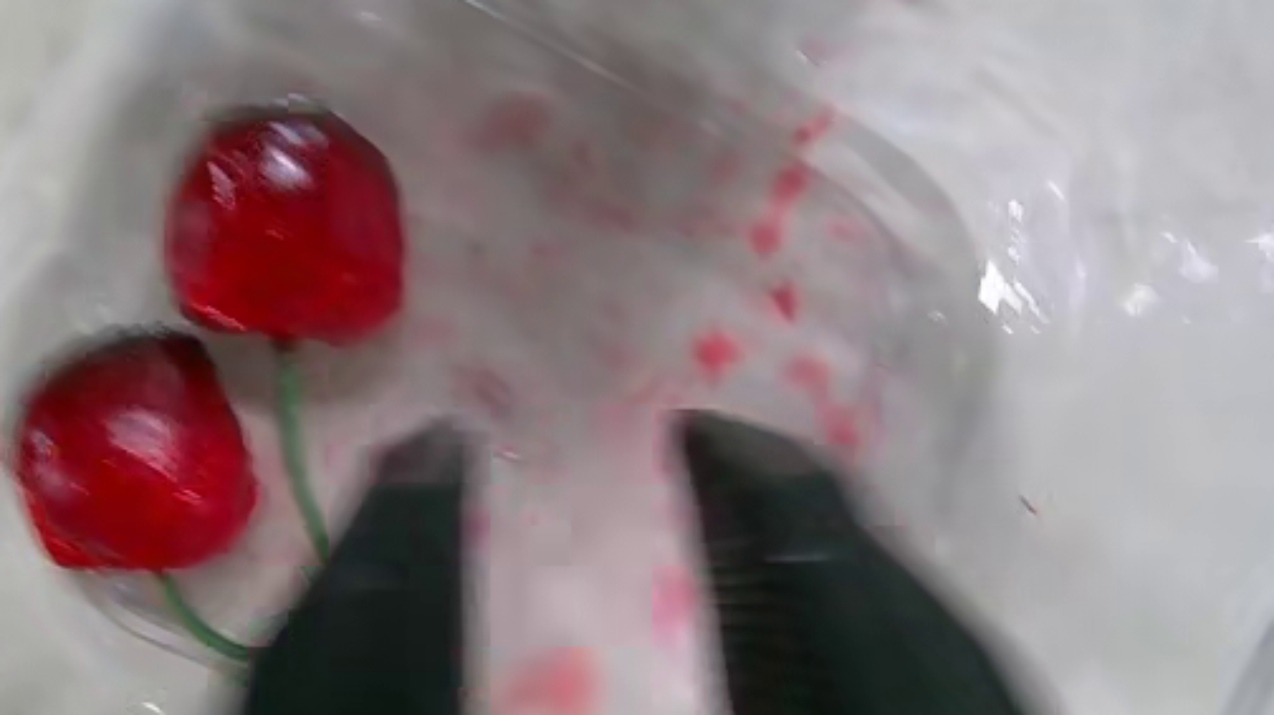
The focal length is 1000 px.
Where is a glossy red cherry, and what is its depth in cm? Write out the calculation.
Position in the image: (132, 471)
Endpoints: (87, 348), (171, 568)
Apparent size = √((171 - 87)² + (568 - 348)²) = 235 px
Real size ≈ 2.8 cm
Depth = focal length × real size / apparent size = 1000 × 2.8 / 235 = 11.9 cm
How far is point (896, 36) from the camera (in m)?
0.138
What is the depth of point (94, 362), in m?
0.115
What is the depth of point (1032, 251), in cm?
14.0
